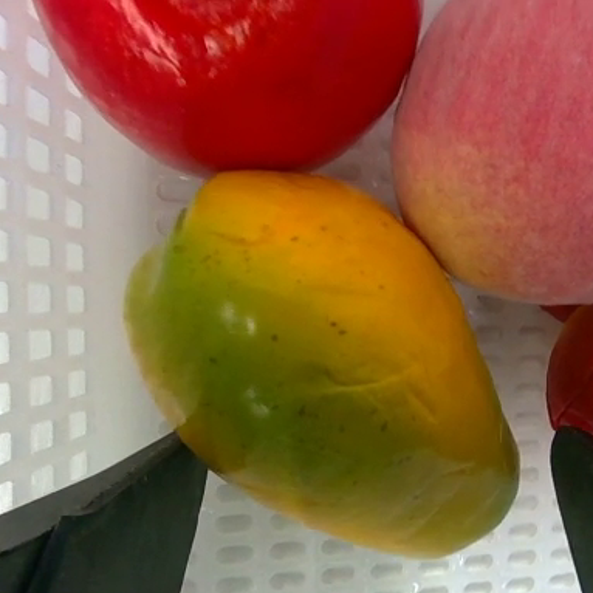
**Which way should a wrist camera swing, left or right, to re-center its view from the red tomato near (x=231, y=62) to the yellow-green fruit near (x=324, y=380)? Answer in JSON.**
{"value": "right"}

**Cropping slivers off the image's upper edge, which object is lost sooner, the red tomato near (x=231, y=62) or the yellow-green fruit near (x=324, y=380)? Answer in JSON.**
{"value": "the red tomato"}

